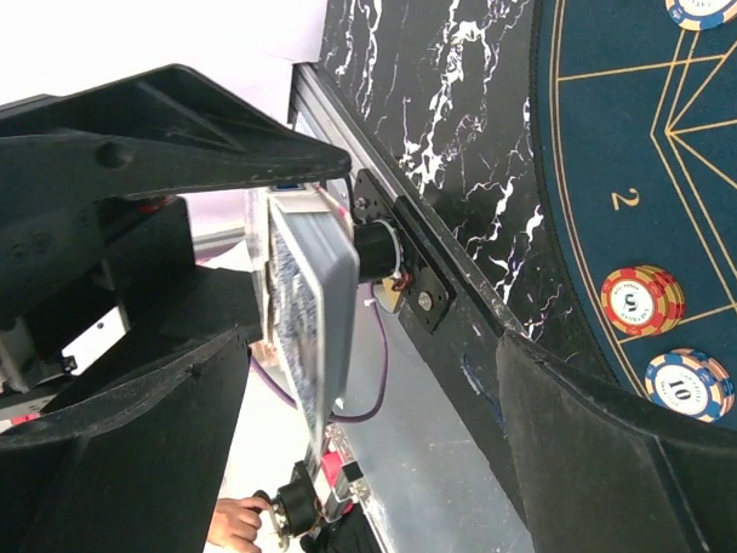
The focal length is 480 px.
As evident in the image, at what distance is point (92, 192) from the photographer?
0.141 m

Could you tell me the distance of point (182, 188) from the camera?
0.509 ft

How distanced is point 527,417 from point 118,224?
16.5 cm

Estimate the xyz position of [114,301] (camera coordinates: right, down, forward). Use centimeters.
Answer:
(-10.6, 1.0, 19.8)

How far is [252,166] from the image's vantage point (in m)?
0.160

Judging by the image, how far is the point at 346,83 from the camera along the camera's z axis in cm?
54.7

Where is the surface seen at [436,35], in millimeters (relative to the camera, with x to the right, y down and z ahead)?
(57, -199, 390)

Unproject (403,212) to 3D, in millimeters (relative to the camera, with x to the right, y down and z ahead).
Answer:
(37, -67, 503)

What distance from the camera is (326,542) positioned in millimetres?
1054

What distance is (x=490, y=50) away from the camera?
34.2 centimetres

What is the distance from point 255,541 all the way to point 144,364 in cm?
85.4

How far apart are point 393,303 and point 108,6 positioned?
0.444 m

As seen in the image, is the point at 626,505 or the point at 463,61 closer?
the point at 626,505

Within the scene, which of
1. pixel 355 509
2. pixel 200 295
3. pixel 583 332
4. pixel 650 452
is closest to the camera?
pixel 650 452

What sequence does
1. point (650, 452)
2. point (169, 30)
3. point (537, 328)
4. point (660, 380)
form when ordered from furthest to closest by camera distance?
point (169, 30) → point (537, 328) → point (660, 380) → point (650, 452)

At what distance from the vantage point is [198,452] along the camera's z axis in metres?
0.107

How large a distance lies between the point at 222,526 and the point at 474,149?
31.25 inches

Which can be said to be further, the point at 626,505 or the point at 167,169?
the point at 167,169

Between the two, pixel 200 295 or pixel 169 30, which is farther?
pixel 169 30

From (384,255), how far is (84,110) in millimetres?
359

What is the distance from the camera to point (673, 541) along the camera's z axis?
63 mm

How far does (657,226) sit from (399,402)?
1.385 ft

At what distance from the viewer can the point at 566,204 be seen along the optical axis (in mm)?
309
